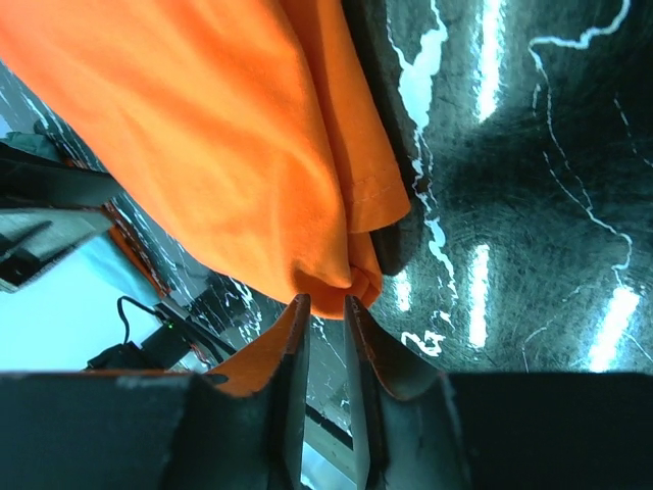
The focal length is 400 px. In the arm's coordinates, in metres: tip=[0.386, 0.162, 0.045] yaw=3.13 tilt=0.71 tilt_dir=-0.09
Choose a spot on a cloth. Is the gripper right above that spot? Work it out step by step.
Cloth: at (230, 114)
Where the gripper would land: (358, 270)
Offset right in the image ≈ -0.048 m
Offset up in the image ≈ 0.055 m
Image right, in the arm's axes = (cos(yaw), sin(yaw)) = (cos(3.13), sin(3.13)) = (-1.000, 0.012)
Image up, in the arm's axes = (-sin(yaw), cos(yaw)) = (-0.012, -1.000)
Move = offset right × image right + offset up × image up = -0.048 × (-1.000, 0.012) + 0.055 × (-0.012, -1.000) = (0.047, -0.056) m
New position = tip + move = (0.386, 0.162) + (0.047, -0.056) = (0.433, 0.106) m
Length of the move = √(0.047² + (-0.056)²) = 0.073 m
Lined up (within 0.02 m)? 0.073 ≥ 0.02, so no
